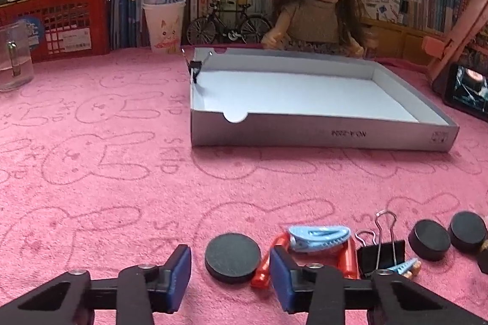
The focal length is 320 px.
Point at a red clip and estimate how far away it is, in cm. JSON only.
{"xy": [349, 259], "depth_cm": 17.9}
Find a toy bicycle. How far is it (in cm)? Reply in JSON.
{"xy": [230, 25], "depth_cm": 58.9}
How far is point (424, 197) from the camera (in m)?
0.25
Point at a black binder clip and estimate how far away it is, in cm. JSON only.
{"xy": [381, 254], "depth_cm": 17.8}
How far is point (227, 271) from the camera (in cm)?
17.3
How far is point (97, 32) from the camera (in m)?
0.53
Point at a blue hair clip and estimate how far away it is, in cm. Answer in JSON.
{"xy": [319, 238], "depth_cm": 18.6}
